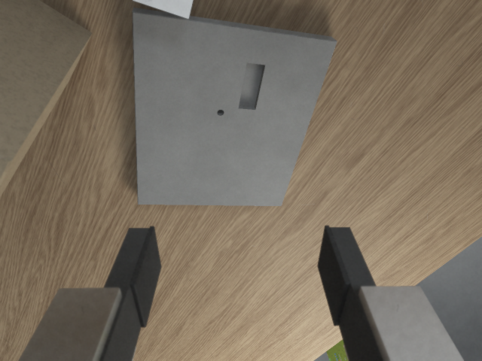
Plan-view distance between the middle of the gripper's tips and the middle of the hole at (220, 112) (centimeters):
1.9
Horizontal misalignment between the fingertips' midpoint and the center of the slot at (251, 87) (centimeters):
3.3
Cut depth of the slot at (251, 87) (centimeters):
0.5
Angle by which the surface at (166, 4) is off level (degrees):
0
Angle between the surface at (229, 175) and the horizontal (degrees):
0
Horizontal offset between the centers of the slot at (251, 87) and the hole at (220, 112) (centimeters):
3.1
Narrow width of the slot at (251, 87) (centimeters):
1.4
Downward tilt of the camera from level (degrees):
49
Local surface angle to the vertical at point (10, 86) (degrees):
0
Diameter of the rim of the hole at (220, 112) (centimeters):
0.5
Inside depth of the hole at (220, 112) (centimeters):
0.4
